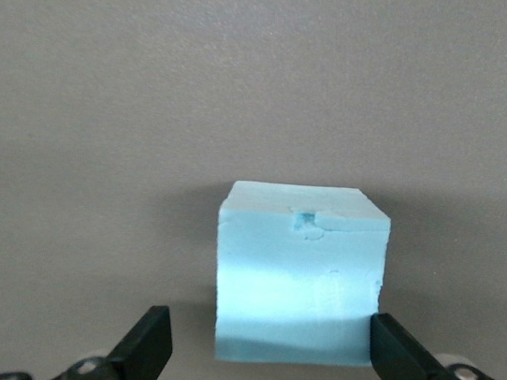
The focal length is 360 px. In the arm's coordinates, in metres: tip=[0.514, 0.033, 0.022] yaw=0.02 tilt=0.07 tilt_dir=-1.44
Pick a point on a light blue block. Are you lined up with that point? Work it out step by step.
Light blue block: pixel (301, 249)
Going straight down, the gripper lands at: (274, 329)
Gap right in the picture: about 0.012 m
Gap up in the picture: about 0.046 m
Picture right, in the arm's axes = (cos(yaw), sin(yaw)) = (cos(0.02), sin(0.02)) = (1.000, 0.020)
Picture up, in the arm's axes = (-sin(yaw), cos(yaw)) = (-0.020, 1.000)
Move = gap right * picture right + gap up * picture up = 0.012 * (1.000, 0.020) + 0.046 * (-0.020, 1.000) = (0.011, 0.046) m
Goal = tip + move = (0.514, 0.033) + (0.011, 0.046) = (0.525, 0.079) m
Distance to move = sqrt(0.011^2 + 0.046^2) = 0.047 m
Lined up (within 0.02 m)? 0.047 >= 0.02, so no
